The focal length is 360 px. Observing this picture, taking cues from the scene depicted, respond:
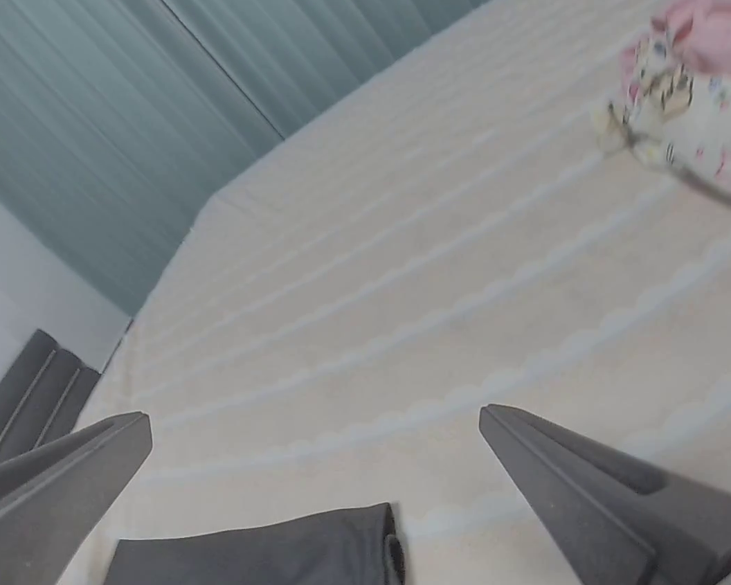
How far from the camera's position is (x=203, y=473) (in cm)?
33.2

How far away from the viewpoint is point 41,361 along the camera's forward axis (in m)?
1.50

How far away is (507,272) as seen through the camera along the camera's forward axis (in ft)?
0.96

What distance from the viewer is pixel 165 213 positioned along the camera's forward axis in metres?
1.66

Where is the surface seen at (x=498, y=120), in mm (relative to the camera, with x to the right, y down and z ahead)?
(185, -221, 439)

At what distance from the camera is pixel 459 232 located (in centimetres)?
35.8

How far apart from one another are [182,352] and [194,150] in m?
1.28

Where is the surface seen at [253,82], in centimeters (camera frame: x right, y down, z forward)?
(-44.7, -87.0, 127.8)

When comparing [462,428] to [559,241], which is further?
[559,241]

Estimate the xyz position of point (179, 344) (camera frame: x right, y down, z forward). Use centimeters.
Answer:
(-31.3, 9.6, 56.3)

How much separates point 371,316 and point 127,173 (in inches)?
68.61

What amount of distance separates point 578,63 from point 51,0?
1943mm

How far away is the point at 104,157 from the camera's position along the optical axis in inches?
55.13

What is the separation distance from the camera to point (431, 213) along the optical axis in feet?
1.32

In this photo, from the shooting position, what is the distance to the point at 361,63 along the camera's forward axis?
4.180 feet

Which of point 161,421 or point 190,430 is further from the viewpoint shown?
point 161,421

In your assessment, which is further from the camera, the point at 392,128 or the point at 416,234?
the point at 392,128

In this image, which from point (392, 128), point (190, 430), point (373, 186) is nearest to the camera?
point (190, 430)

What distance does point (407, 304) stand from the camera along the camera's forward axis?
1.105 feet

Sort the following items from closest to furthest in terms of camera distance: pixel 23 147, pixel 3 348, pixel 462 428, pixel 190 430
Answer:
pixel 462 428, pixel 190 430, pixel 23 147, pixel 3 348

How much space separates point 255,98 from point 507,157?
4.288 feet

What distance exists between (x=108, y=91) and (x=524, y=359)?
6.022 ft

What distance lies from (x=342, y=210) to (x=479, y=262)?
0.28m
